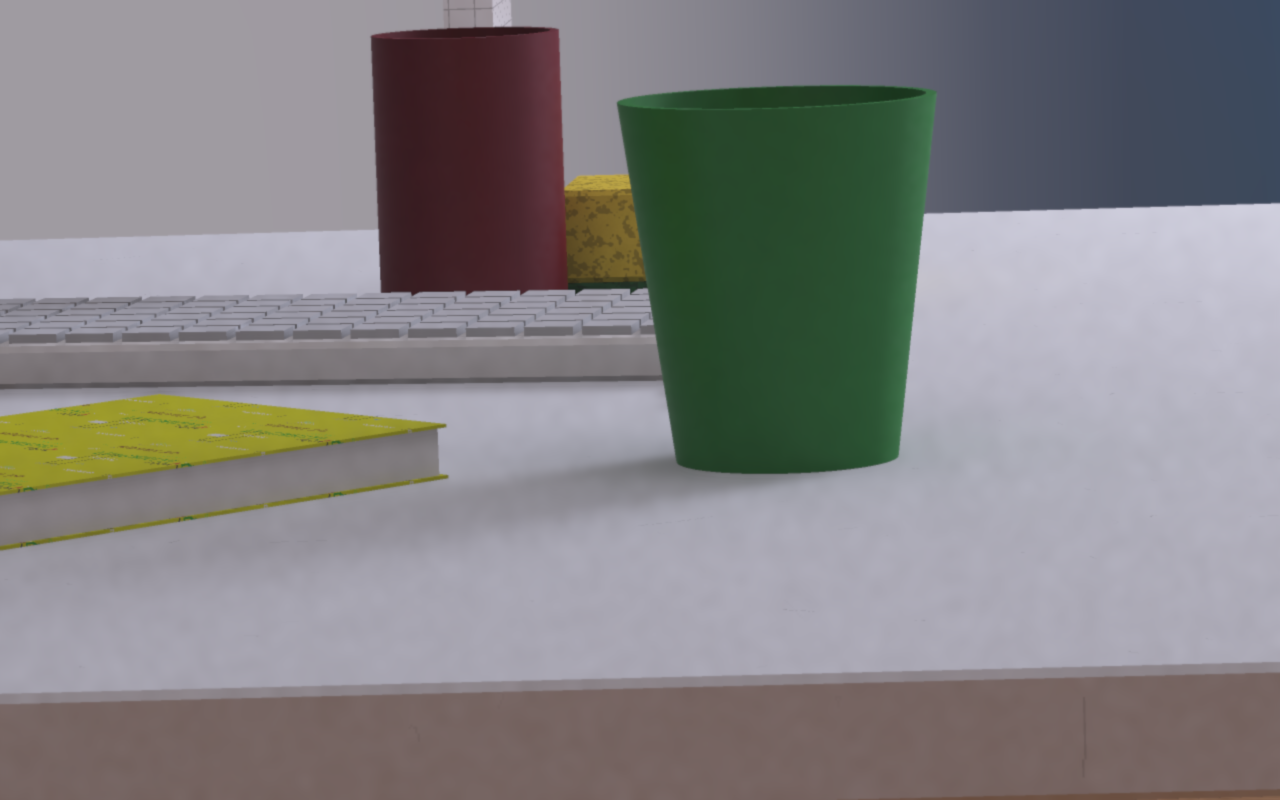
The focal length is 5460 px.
distant one of the mug at (469, 160), the cup at (781, 267)	mug
distant one of the surface at (671, 231), the surface at (903, 634)	surface at (671, 231)
distant one of the surface at (8, 317), the surface at (719, 284)	surface at (8, 317)
the surface at (382, 495) observed depth (meters)	1.50
